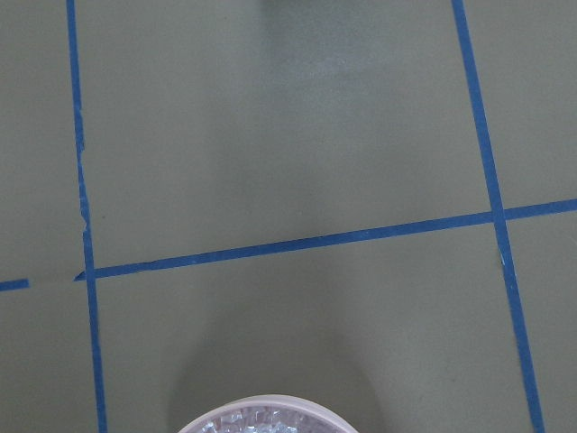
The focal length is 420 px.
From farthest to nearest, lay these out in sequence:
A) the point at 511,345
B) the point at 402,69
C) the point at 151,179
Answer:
the point at 151,179 > the point at 402,69 > the point at 511,345

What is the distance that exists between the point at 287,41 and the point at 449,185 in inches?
8.44

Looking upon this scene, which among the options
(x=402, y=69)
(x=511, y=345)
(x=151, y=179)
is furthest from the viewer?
(x=151, y=179)

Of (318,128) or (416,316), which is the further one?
(318,128)

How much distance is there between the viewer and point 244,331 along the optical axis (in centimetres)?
40.3

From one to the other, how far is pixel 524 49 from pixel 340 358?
33.4 centimetres

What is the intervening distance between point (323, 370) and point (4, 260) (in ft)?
1.180

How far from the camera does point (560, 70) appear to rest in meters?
0.379

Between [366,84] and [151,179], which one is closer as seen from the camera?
[366,84]

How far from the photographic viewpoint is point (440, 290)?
14.91 inches

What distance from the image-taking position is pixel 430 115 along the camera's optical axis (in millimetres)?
393

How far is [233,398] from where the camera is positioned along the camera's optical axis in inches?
15.72

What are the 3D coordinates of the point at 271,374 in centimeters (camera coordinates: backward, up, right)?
(-39.6, -15.1, -1.7)

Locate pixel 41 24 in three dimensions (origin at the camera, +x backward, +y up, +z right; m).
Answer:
(-0.469, 0.215, -0.280)

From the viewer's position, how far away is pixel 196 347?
0.409 m

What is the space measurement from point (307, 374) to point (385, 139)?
0.234m

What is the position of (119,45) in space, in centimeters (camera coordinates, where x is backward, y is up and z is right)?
(-45.1, 18.4, -18.4)

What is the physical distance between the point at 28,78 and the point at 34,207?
0.146m

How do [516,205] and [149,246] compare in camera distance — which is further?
[149,246]

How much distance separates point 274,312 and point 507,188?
24.3cm

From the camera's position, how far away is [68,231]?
442 millimetres

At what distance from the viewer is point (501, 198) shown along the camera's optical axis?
14.86 inches

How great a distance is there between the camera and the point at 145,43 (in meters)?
0.447
